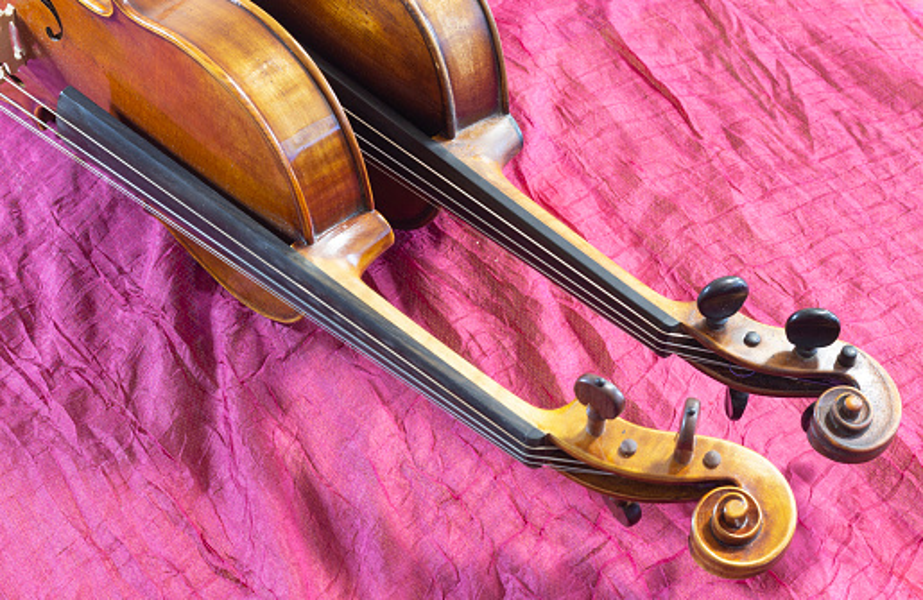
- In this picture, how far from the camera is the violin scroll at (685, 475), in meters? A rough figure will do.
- 0.55 metres.
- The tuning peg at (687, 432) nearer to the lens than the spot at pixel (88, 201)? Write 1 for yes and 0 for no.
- 1
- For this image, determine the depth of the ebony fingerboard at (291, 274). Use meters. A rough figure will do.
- 0.60 metres.
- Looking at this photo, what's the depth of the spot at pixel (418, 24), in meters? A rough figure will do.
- 0.62 metres.
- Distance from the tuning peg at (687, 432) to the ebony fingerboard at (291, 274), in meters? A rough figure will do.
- 0.18 metres.
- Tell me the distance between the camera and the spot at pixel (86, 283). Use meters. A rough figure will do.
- 0.71 metres.
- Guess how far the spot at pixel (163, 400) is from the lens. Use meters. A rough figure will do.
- 0.67 metres.
